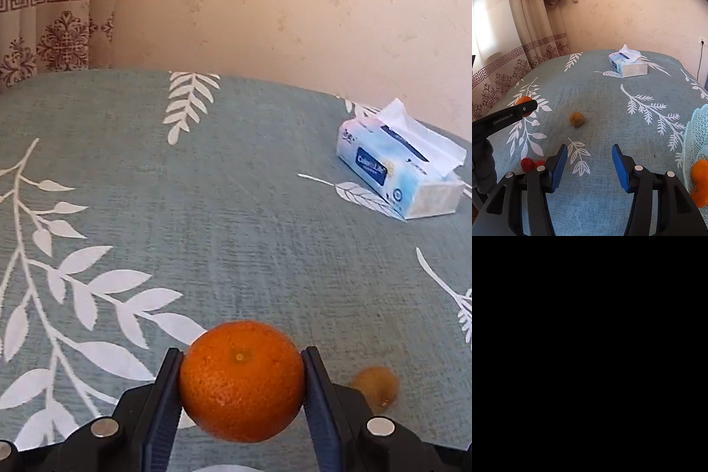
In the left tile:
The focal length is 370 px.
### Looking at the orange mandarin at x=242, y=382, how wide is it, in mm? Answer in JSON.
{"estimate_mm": 38}

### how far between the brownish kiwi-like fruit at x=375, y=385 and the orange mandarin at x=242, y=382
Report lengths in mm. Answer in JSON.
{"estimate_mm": 106}

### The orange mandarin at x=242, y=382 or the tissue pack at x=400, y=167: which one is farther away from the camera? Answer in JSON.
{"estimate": "tissue pack"}

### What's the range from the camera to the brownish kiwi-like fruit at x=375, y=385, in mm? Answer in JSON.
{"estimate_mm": 173}

